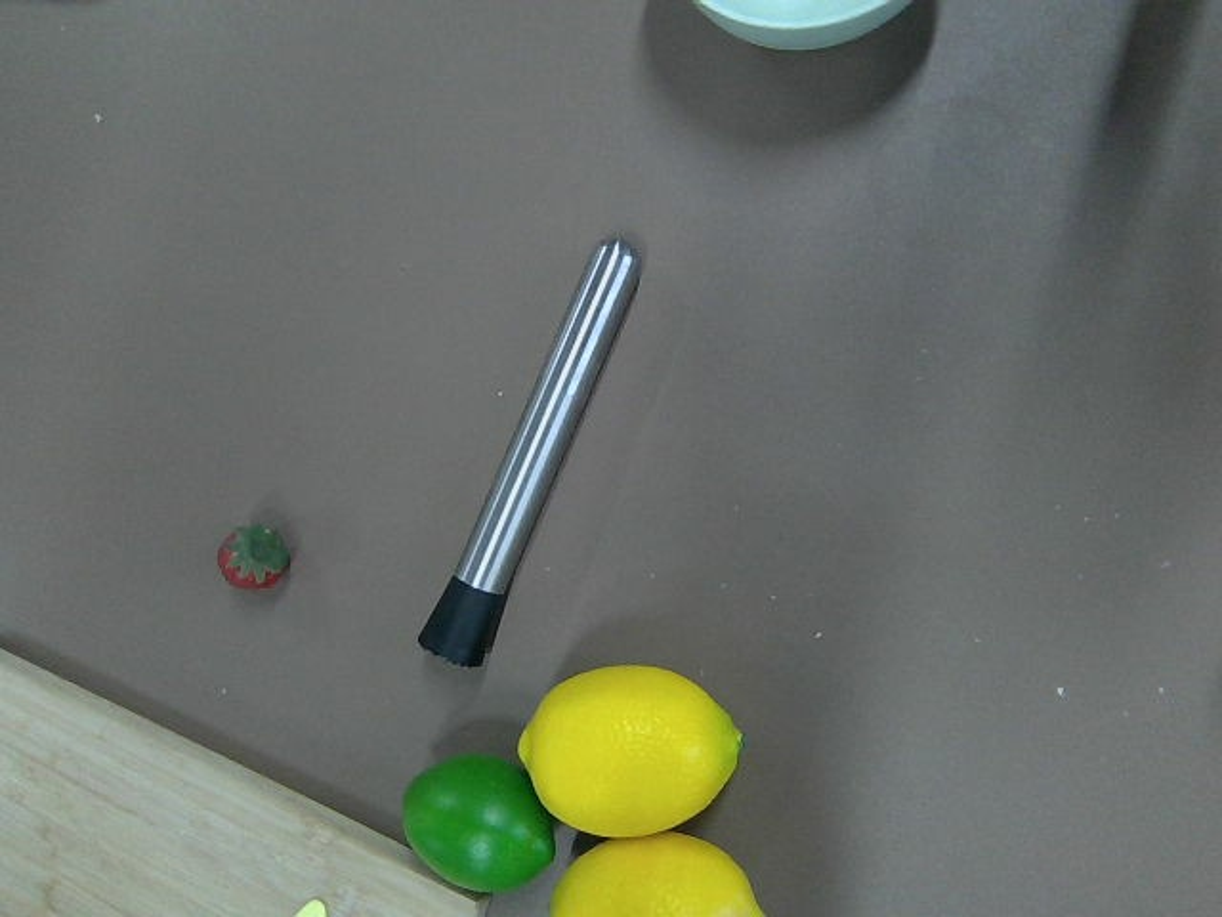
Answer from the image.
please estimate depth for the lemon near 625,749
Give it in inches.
13.5 inches

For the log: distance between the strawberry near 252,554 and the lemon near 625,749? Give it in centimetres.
20.9 centimetres

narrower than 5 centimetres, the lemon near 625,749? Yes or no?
no

